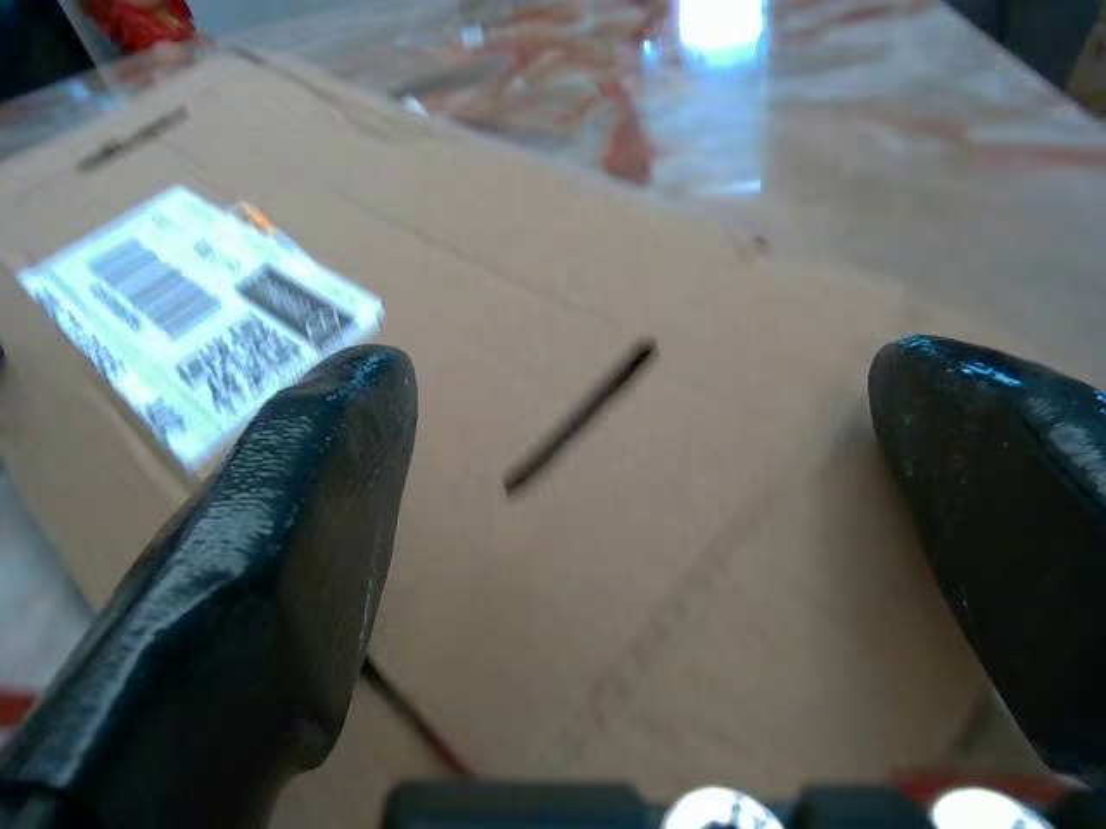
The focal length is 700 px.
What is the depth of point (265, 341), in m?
0.149
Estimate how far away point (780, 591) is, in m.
0.090
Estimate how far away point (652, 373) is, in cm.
11.9
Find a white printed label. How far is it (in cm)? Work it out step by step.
Pixel: (197, 311)
Edge pixels: (108, 381), (274, 237)
Size in the image = sqrt((274 - 108)^2 + (381 - 237)^2) = 220 px
Real size: about 5.1 cm
Distance from the camera = focal length * real size / size in the image = 700 * 5.1 / 220 = 16.2 cm
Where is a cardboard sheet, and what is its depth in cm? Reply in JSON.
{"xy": [700, 603], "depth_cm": 9.0}
